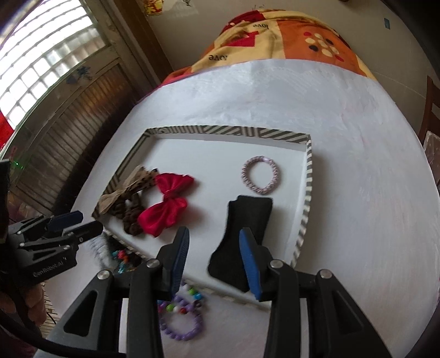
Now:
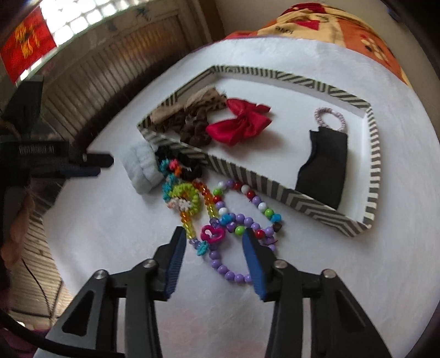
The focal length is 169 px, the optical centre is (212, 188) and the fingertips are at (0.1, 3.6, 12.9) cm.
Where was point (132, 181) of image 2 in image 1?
[98, 268]
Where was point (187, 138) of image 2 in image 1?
[128, 227]
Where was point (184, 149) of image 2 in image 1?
[123, 243]
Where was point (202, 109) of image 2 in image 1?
[136, 192]
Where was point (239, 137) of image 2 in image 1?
[163, 225]
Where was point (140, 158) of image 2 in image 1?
[98, 250]
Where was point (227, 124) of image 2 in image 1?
[154, 211]
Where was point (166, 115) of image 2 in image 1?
[108, 205]
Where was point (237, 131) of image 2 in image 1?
[160, 220]
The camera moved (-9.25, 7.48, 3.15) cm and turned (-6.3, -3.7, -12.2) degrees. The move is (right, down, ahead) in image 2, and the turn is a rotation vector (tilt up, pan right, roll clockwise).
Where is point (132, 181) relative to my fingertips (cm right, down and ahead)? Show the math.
Same point in image 1: (98, 268)
Lens distortion: too large to triangulate
Estimated depth ≈ 19.8 cm
Right of the camera ≈ -10.2 cm
Down from the camera ≈ -0.8 cm
From the fingertips = (right, down, depth) - fingertips = (-10.2, -0.8, 19.8) - (0.1, 3.6, 12.9) = (-10.3, -4.4, 6.9) cm
Between the fingers? no
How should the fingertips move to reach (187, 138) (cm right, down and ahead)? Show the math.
Same point in image 1: (128, 227)
Lens distortion: too large to triangulate
Estimated depth ≈ 21.8 cm
Right of the camera ≈ -3.3 cm
Down from the camera ≈ -6.7 cm
From the fingertips = (right, down, depth) - fingertips = (-3.3, -6.7, 21.8) - (0.1, 3.6, 12.9) = (-3.4, -10.3, 8.9) cm
Between the fingers? no
